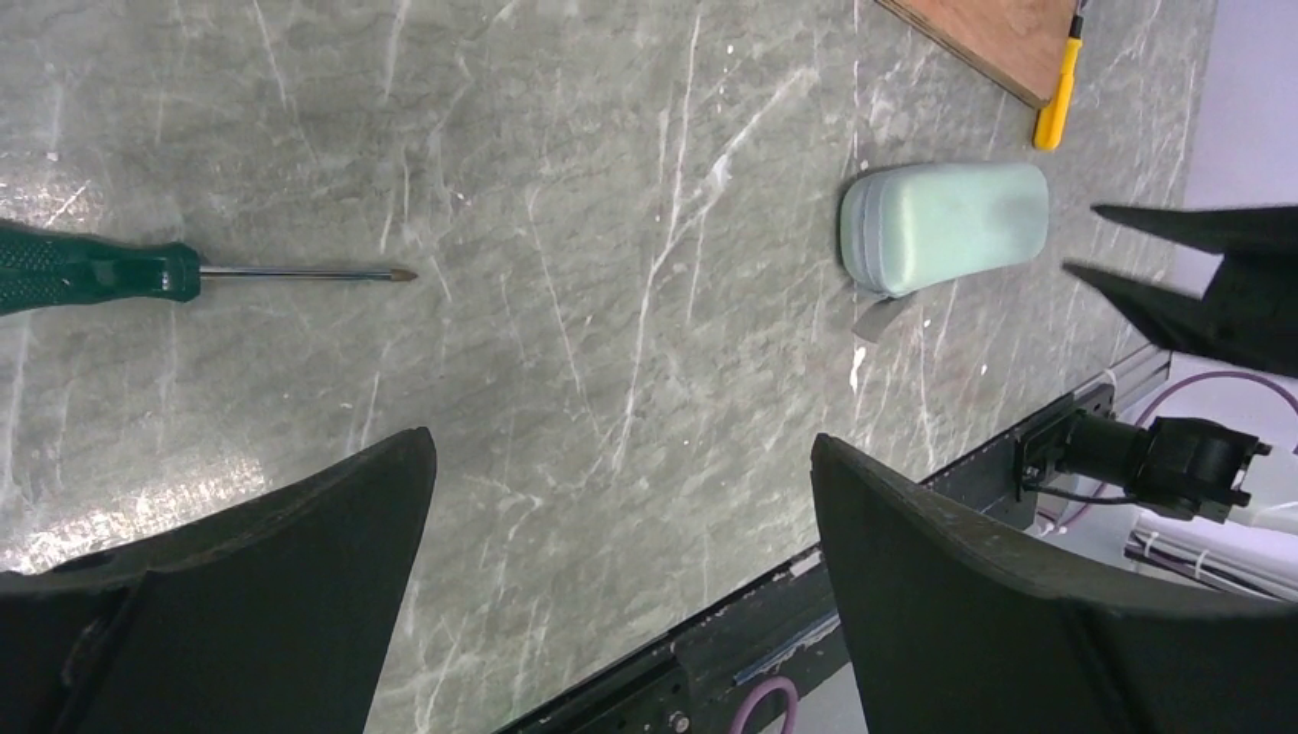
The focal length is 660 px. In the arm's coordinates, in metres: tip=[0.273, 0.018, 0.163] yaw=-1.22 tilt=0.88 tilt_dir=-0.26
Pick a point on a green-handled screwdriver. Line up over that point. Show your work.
Green-handled screwdriver: at (60, 268)
Where the gripper would land: (418, 348)
Offset right in the picture ≈ -0.108 m
Offset up in the picture ≈ 0.036 m
Picture right, in the arm's axes = (cos(yaw), sin(yaw)) = (cos(-1.22), sin(-1.22)) = (0.344, -0.939)
Picture up, in the arm's axes = (-sin(yaw), cos(yaw)) = (0.939, 0.344)
Move = offset right × picture right + offset up × picture up = -0.108 × (0.344, -0.939) + 0.036 × (0.939, 0.344) = (-0.003, 0.114) m
Target = tip + move = (0.273, 0.018) + (-0.003, 0.114) = (0.270, 0.132) m
Length of the move = √((-0.003)² + 0.114²) = 0.114 m
Lined up to begin with (within 0.02 m)? 0.114 ≥ 0.02, so no
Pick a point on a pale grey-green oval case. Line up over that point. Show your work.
Pale grey-green oval case: at (939, 220)
Where the gripper would land: (418, 348)
Offset right in the picture ≈ 0.294 m
Offset up in the picture ≈ 0.059 m
Picture right, in the arm's axes = (cos(yaw), sin(yaw)) = (cos(-1.22), sin(-1.22)) = (0.344, -0.939)
Picture up, in the arm's axes = (-sin(yaw), cos(yaw)) = (0.939, 0.344)
Move = offset right × picture right + offset up × picture up = 0.294 × (0.344, -0.939) + 0.059 × (0.939, 0.344) = (0.157, -0.256) m
Target = tip + move = (0.273, 0.018) + (0.157, -0.256) = (0.430, -0.238) m
Length of the move = √(0.157² + (-0.256)²) = 0.300 m
Lined up to begin with (within 0.02 m)? 0.300 ≥ 0.02, so no
